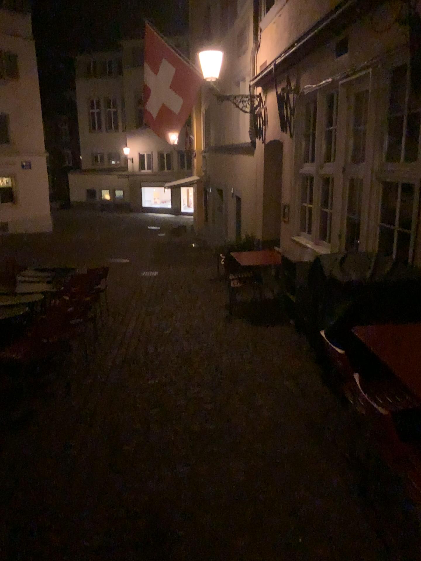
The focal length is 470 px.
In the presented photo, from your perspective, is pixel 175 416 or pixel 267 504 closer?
pixel 267 504

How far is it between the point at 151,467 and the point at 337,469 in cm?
108

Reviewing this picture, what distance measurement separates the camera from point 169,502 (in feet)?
7.98

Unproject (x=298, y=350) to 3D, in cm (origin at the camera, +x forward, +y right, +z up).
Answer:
(478, 91, -78)

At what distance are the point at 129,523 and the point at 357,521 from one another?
3.60ft

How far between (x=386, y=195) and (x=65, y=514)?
154 inches

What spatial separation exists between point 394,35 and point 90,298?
3.75m

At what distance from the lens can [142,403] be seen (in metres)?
3.65

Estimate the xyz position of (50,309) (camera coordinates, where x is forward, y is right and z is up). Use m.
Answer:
(3.69, -1.26, -0.27)

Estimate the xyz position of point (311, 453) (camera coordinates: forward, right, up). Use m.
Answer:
(2.84, 0.62, -1.09)

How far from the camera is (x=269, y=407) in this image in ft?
11.5

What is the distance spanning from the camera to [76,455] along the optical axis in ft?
9.61

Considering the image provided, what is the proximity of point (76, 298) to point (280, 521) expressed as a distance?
117 inches

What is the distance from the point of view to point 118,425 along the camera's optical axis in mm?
3311

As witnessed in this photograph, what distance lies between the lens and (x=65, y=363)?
4445 mm

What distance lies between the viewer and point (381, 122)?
4.67 meters

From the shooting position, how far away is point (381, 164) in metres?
4.66

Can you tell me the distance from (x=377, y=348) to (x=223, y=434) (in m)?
1.19

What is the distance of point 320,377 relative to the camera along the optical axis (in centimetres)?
404
